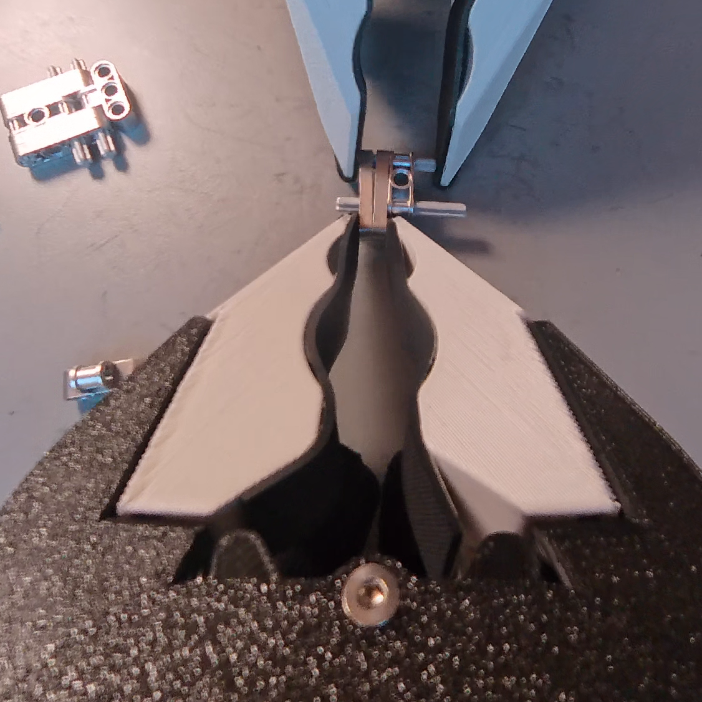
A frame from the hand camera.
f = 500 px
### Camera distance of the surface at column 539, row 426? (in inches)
3.0 inches

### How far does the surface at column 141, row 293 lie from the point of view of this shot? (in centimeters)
15.8 centimeters

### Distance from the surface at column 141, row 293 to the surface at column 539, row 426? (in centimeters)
12.7 centimeters

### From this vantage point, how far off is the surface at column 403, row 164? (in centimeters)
14.8 centimeters

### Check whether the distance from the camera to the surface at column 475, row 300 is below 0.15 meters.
yes

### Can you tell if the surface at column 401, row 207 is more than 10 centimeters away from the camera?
yes

